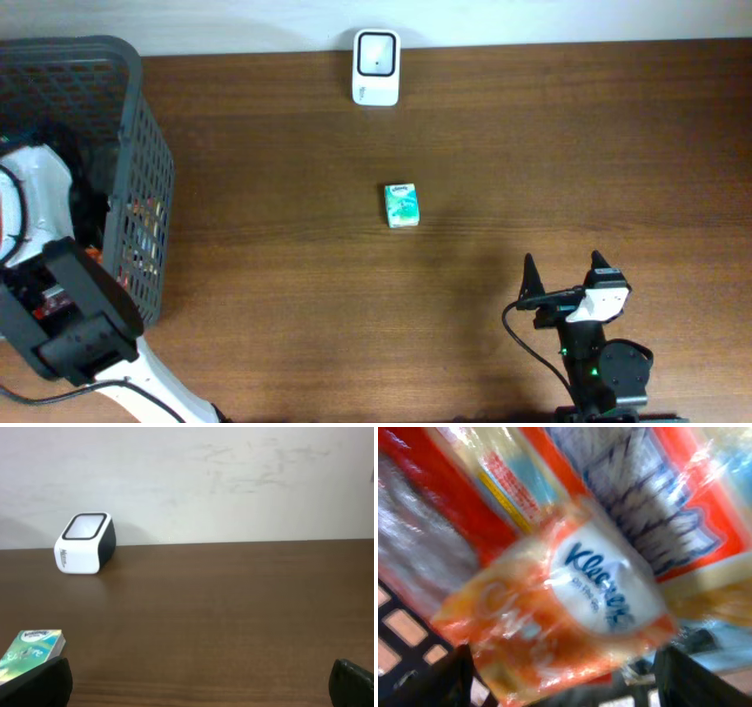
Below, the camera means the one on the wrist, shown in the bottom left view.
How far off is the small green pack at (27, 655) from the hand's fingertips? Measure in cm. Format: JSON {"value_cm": 29.5}
